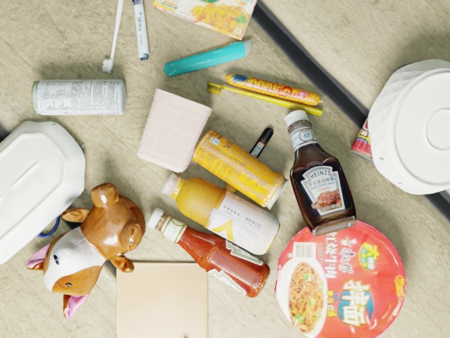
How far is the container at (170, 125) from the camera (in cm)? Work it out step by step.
Edge pixels: (186, 98), (161, 167)
True span across the line of sight ~ 11.5 cm
Span in the image = sqrt((186 - 161)**2 + (167 - 98)**2) = 73 px
Focal length ~ 650 px
Depth = focal length * true span / span in the image = 650 * 11.5 / 73 = 102.4 cm
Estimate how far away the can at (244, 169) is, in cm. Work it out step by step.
Edge pixels: (198, 142), (279, 195)
True span across the line of sight ~ 15.1 cm
Span in the image = sqrt((279 - 198)**2 + (195 - 142)**2) = 97 px
Depth = focal length * true span / span in the image = 650 * 15.1 / 97 = 101.2 cm
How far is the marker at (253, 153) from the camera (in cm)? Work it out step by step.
Edge pixels: (271, 127), (229, 191)
True span across the line of sight ~ 12.3 cm
Span in the image = sqrt((271 - 229)**2 + (191 - 127)**2) = 77 px
Depth = focal length * true span / span in the image = 650 * 12.3 / 77 = 103.8 cm
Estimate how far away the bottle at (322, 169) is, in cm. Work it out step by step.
Edge pixels: (294, 110), (335, 231)
True span across the line of sight ~ 19.4 cm
Span in the image = sqrt((335 - 294)**2 + (231 - 110)**2) = 128 px
Depth = focal length * true span / span in the image = 650 * 19.4 / 128 = 98.5 cm
